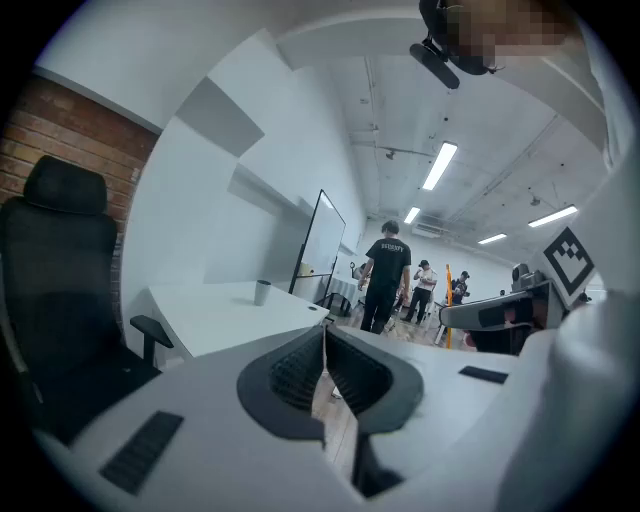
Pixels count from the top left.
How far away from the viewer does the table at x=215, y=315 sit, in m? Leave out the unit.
0.494
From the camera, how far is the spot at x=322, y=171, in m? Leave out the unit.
1.653
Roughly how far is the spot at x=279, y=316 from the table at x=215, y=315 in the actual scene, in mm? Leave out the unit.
289
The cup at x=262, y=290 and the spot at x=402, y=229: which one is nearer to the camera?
cup at x=262, y=290
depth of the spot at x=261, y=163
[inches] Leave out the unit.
34.6
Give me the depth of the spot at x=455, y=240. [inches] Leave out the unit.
167.6
